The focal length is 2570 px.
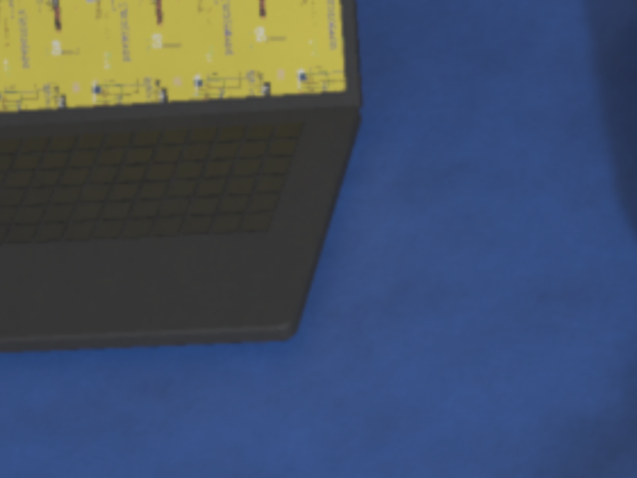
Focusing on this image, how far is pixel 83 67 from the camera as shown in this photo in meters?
1.701

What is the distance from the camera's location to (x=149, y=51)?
1.687 meters

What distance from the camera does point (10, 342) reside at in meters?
1.534

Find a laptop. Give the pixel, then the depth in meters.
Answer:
(96, 80), 1.699 meters

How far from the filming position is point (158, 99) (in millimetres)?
1688

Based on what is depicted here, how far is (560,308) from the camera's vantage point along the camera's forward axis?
146.4 centimetres

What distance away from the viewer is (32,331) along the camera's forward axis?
5.033ft
